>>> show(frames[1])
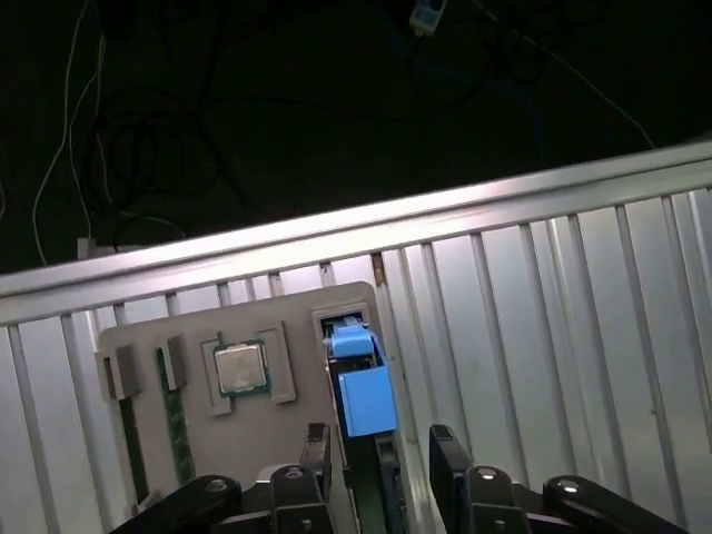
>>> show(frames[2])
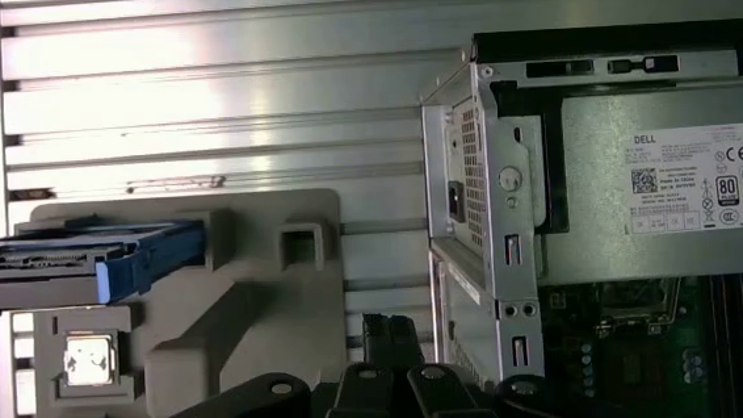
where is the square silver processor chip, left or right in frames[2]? Left
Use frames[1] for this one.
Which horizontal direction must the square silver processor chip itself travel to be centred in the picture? Right
